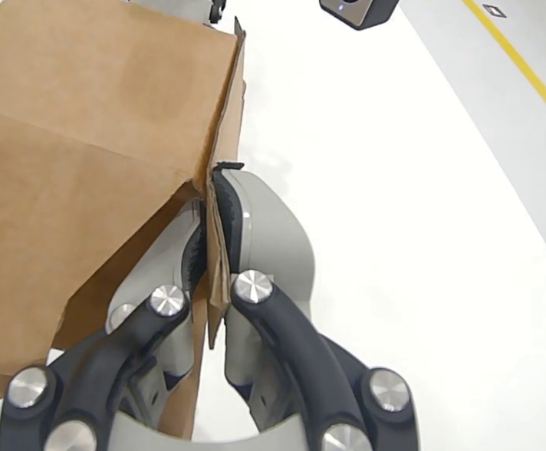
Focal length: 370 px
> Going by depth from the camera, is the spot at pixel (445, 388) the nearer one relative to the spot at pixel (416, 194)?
yes
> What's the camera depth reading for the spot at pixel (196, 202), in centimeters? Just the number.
10.6
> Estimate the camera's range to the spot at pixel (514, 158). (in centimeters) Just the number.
151.8
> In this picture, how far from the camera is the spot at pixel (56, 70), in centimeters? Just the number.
9.9
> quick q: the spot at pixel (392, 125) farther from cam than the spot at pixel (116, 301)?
yes
